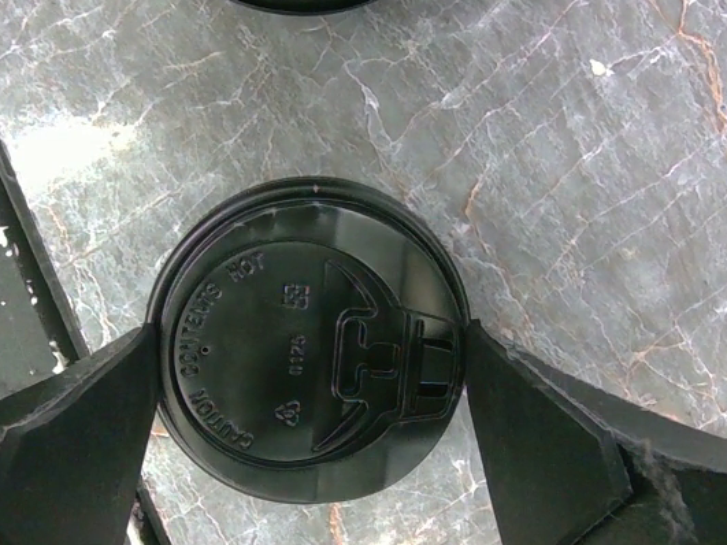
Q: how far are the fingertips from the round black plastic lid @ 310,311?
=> About 10 millimeters.
